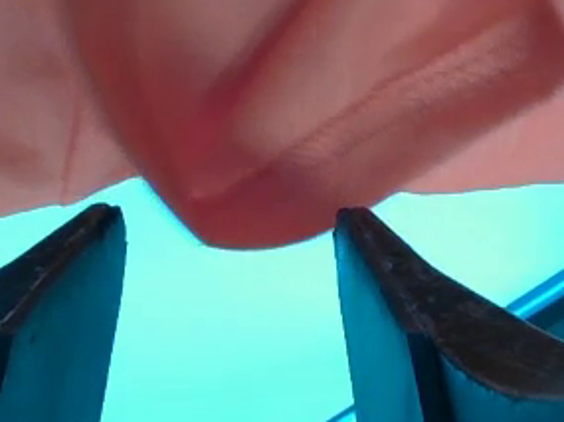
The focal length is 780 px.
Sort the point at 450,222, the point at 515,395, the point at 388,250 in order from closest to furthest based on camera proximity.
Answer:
1. the point at 515,395
2. the point at 388,250
3. the point at 450,222

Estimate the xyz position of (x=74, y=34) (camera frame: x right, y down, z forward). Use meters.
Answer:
(-0.039, -0.033, 0.143)

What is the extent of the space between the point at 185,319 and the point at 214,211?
0.150 m

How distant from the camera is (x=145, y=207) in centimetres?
23.2

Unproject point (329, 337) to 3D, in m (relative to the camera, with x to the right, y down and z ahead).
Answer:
(0.021, 0.057, 0.361)

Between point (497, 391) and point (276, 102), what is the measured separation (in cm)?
9.6

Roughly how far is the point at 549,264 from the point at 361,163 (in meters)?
0.189

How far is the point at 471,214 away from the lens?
0.274 metres

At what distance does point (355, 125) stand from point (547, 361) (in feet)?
0.307

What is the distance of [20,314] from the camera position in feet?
0.347

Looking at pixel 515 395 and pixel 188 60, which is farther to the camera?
pixel 188 60

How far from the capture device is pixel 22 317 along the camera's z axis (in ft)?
0.346

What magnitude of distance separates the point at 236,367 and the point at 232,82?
243mm

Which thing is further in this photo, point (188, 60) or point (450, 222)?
point (450, 222)

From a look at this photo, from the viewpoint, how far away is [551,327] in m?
0.086

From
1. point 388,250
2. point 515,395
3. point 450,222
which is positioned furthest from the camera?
point 450,222

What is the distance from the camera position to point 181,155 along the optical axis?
169mm

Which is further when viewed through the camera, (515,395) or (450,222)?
(450,222)

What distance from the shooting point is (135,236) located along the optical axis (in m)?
0.248

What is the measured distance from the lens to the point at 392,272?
4.93 inches

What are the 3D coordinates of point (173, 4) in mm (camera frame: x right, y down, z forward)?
(-21, -39, 143)

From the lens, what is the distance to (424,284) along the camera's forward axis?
107 mm

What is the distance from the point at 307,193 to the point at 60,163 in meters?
0.057
